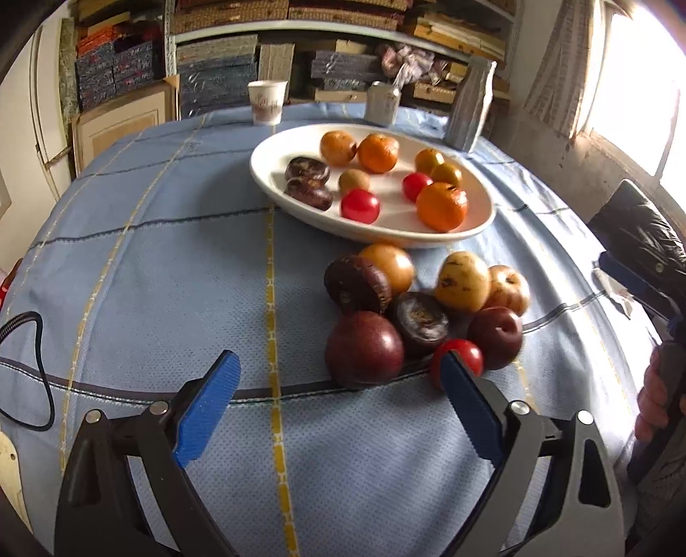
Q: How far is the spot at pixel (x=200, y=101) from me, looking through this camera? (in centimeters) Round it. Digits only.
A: 92
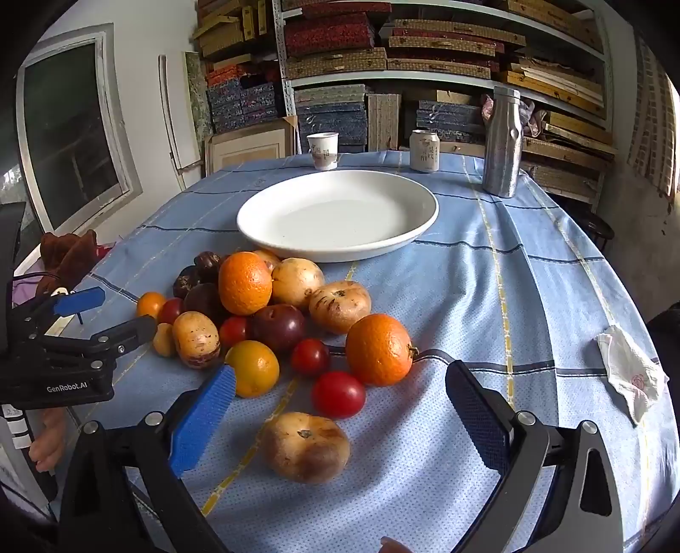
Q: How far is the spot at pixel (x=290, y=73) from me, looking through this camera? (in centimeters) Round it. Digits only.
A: 104
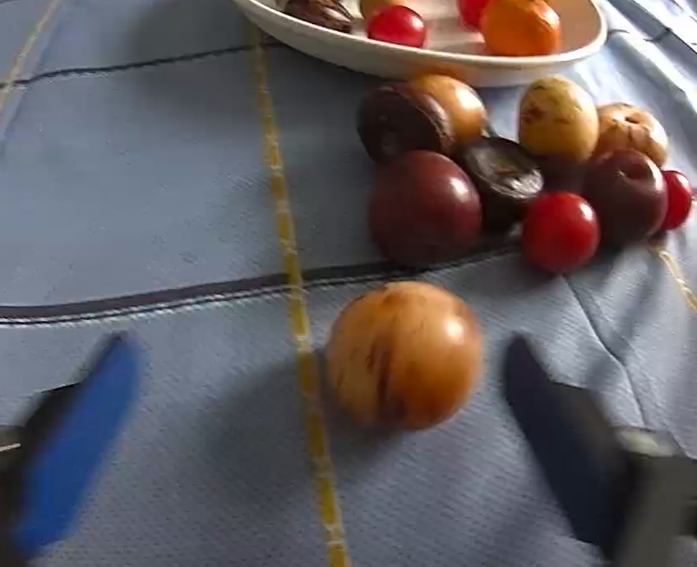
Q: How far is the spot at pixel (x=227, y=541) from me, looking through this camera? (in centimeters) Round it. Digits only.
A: 12
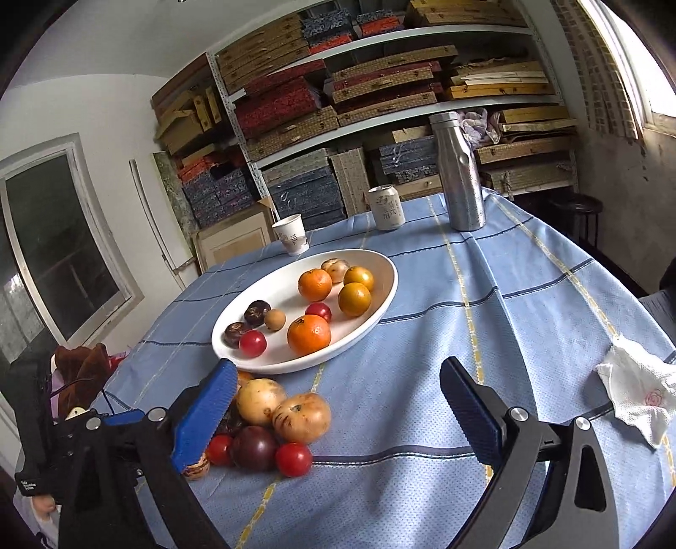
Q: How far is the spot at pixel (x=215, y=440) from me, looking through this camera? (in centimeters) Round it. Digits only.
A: 17
